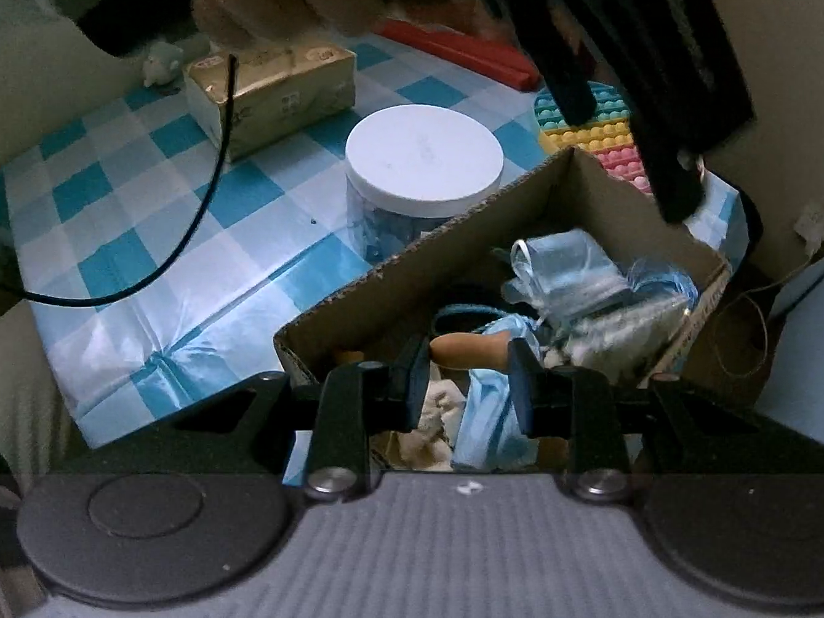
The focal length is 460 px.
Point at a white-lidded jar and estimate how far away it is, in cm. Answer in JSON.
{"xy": [418, 164], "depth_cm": 26.6}
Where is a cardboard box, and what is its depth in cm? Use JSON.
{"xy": [377, 312], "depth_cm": 23.8}
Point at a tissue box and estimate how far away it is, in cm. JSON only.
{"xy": [288, 90], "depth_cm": 33.8}
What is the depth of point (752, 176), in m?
1.023
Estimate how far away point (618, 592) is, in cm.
3.6
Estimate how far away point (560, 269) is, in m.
0.262
